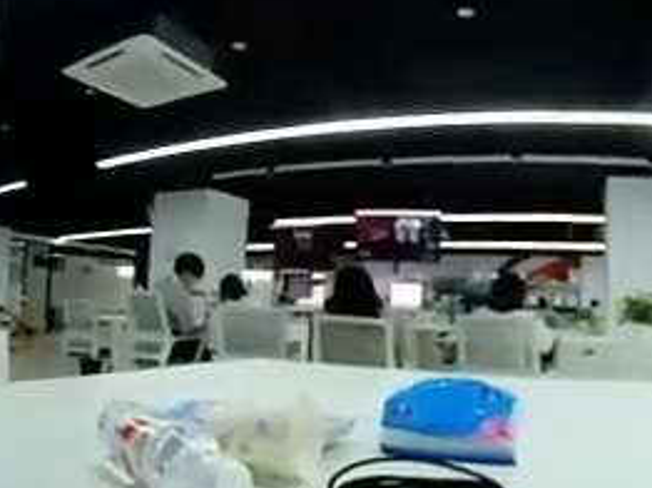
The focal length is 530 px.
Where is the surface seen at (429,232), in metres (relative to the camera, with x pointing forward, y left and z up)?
(4.378, -0.860, 0.098)

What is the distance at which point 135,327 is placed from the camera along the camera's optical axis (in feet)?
13.800

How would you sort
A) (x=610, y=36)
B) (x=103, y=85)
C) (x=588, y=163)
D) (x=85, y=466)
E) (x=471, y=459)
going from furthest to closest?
1. (x=588, y=163)
2. (x=103, y=85)
3. (x=610, y=36)
4. (x=471, y=459)
5. (x=85, y=466)

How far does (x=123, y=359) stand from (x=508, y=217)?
4115 mm

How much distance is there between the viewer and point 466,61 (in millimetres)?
3907

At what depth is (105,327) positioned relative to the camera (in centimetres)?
466.5

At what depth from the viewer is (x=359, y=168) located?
575.1cm

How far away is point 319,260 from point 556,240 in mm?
2611

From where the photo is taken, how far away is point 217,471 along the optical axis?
301 mm

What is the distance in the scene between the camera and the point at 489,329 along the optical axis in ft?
10.130

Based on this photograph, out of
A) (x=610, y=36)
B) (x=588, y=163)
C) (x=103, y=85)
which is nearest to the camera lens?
(x=610, y=36)

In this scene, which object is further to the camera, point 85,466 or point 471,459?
point 471,459

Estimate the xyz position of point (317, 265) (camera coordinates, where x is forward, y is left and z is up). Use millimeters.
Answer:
(4694, 75, -185)

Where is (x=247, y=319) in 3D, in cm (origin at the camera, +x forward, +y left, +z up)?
(383.4, 57.9, -54.2)

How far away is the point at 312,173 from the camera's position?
5796 millimetres

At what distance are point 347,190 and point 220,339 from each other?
249.3 centimetres

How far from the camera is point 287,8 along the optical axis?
344.4 cm

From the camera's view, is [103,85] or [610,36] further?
[103,85]

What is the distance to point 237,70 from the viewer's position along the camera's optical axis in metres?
4.268

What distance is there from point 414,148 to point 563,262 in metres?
2.038

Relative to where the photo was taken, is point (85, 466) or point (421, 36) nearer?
point (85, 466)

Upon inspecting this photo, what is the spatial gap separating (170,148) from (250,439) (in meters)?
5.395

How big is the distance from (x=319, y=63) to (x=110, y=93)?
1830 millimetres
